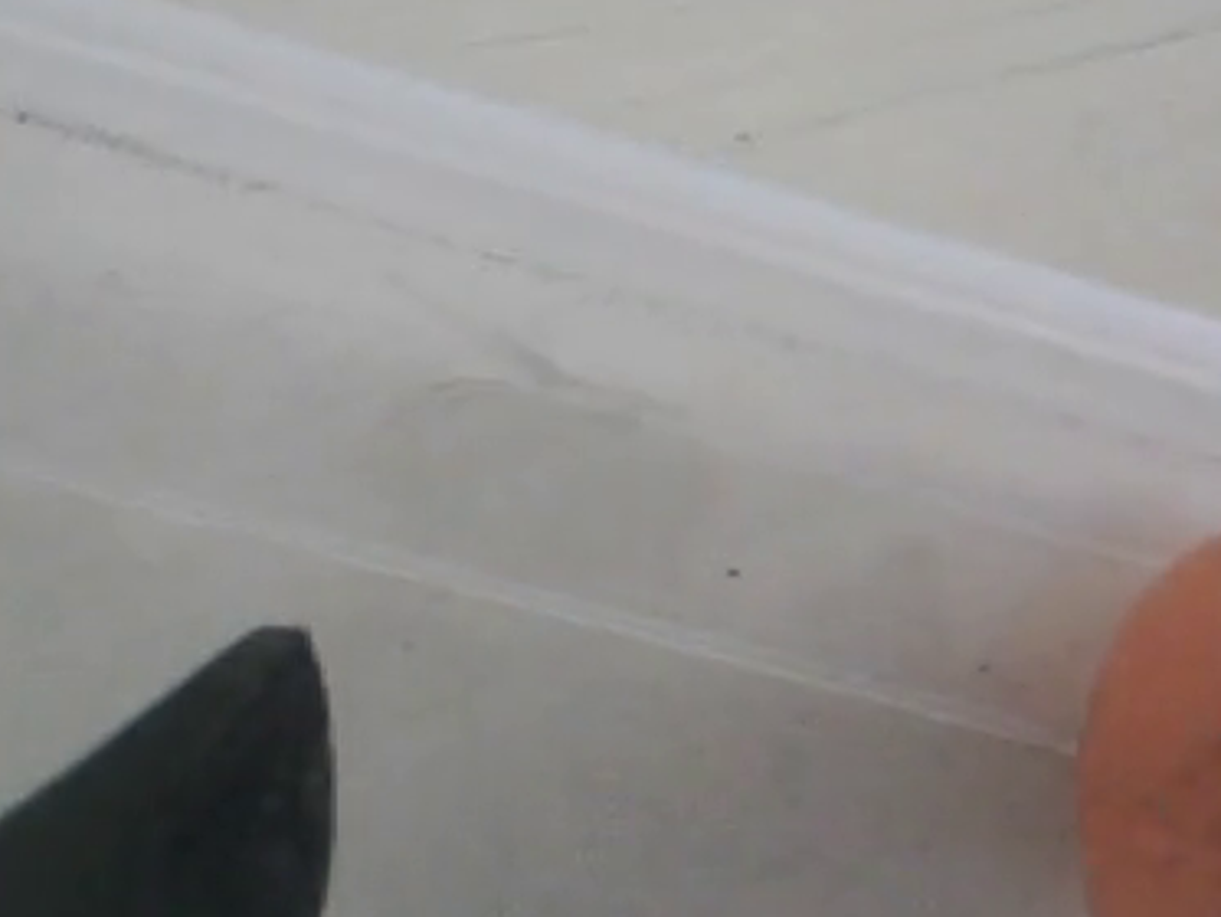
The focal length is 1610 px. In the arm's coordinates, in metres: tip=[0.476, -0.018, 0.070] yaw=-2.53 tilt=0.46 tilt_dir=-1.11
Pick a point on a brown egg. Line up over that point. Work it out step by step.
Brown egg: at (1196, 699)
Going straight down, the gripper lands at: (774, 627)
Gap right in the image ≈ 0.041 m
Gap up in the image ≈ -0.003 m
Image right, in the arm's axes = (cos(yaw), sin(yaw)) = (cos(-2.53), sin(-2.53)) = (-0.819, -0.574)
Image up, in the arm's axes = (-sin(yaw), cos(yaw)) = (0.574, -0.819)
Move = gap right * image right + gap up * image up = 0.041 * (-0.819, -0.574) + (-0.003) * (0.574, -0.819) = (-0.035, -0.021) m
Target = tip + move = (0.476, -0.018) + (-0.035, -0.021) = (0.441, -0.039) m
Distance to move = sqrt((-0.035)^2 + (-0.021)^2) = 0.041 m
Already lined up (within 0.02 m)? 0.041 >= 0.02, so no
